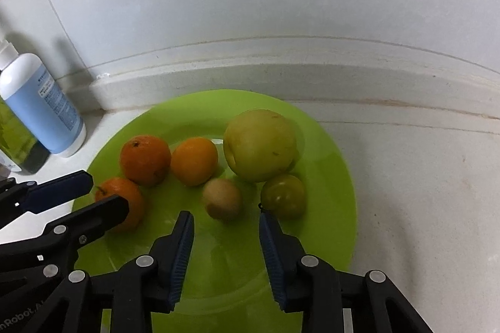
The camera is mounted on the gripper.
### Tell me the distance from the viewpoint to the plate at column 329, row 197. [metres] No need to be exact.
The plate at column 329, row 197 is at a depth of 0.14 m.

### The small brown fruit at column 223, row 199 — depth? [metres] No need to be exact.
The estimated depth of the small brown fruit at column 223, row 199 from the camera is 0.14 m.

